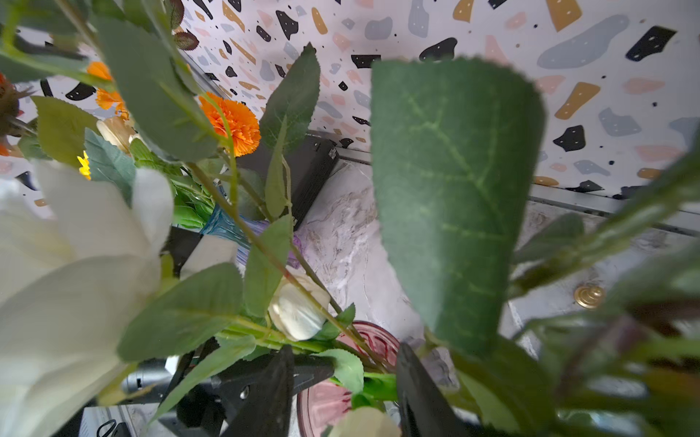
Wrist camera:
Q: From this vantage point, how far off is the surface at (x=595, y=113)? Answer in cm. No need to be exact. Return JSON.
A: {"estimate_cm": 27}
Q: So how far away from us is the surface at (x=387, y=304) in this picture? Answer in cm. No need to be exact. Return JSON.
A: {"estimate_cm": 40}
Q: From the camera, how far is the surface at (x=253, y=396)? Answer in cm. No need to be exact. Return JSON.
A: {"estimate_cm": 7}
Q: is the camera less than 100 centimeters away from the surface at (x=343, y=161)
Return JSON.
A: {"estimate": true}
